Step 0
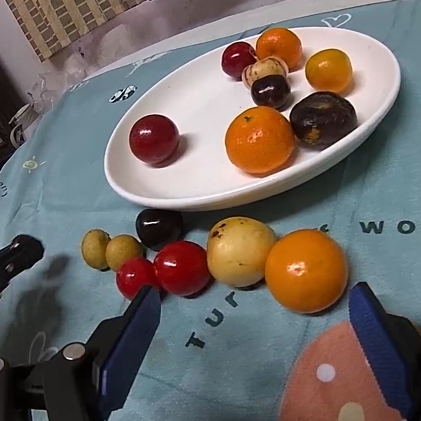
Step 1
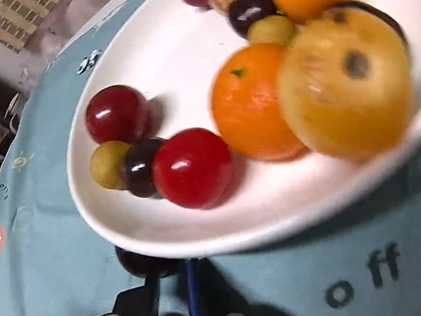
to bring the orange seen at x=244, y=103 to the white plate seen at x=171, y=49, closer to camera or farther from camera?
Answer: farther
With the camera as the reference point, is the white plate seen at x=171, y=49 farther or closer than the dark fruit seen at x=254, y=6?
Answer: farther
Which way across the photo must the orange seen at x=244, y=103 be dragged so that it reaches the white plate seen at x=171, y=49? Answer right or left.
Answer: left
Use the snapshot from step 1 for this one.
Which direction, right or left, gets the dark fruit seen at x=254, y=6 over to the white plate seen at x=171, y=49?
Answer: left
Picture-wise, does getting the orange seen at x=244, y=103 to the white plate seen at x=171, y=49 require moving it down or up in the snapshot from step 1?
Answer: up
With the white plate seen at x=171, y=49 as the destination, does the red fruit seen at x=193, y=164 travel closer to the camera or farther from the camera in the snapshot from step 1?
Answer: farther
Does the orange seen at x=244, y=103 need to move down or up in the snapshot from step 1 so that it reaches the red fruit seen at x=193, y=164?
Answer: down
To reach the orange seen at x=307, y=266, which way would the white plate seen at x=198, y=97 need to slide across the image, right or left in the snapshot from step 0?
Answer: right
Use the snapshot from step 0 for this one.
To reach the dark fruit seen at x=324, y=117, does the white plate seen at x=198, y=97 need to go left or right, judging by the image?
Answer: right
